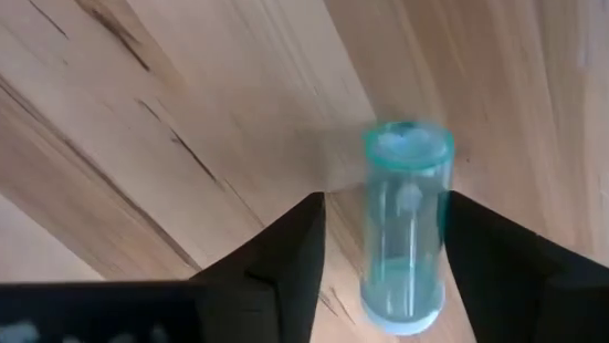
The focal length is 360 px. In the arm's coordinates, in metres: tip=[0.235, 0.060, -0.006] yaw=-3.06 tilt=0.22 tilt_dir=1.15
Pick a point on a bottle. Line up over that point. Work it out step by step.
Bottle: pixel (408, 145)
Spot straight below the gripper: (389, 204)
Gap right in the image ≈ 0.004 m
Gap up in the image ≈ 0.024 m
Image right, in the arm's axes = (cos(yaw), sin(yaw)) = (cos(-3.06), sin(-3.06)) = (-0.997, -0.082)
Image up, in the arm's axes = (-sin(yaw), cos(yaw)) = (0.082, -0.997)
Move = gap right * image right + gap up * image up = 0.004 * (-0.997, -0.082) + 0.024 * (0.082, -0.997) = (-0.002, -0.024) m
Goal = tip + move = (0.235, 0.060) + (-0.002, -0.024) = (0.233, 0.036) m
Length of the move = sqrt((-0.002)^2 + (-0.024)^2) = 0.024 m
Already lined up (within 0.02 m)? 0.024 >= 0.02, so no
